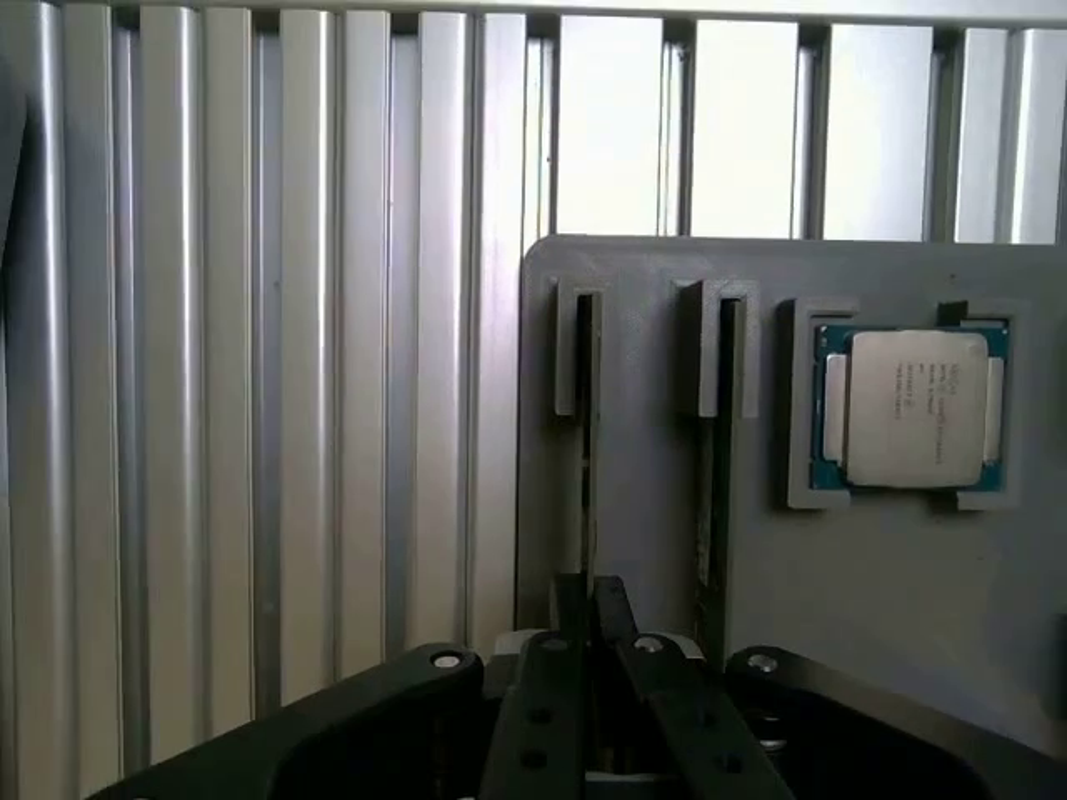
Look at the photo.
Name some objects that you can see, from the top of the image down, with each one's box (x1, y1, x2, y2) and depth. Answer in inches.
gray plastic tray: [517, 237, 1067, 755], 6.9 in
silver CPU processor: [822, 330, 1004, 488], 6.8 in

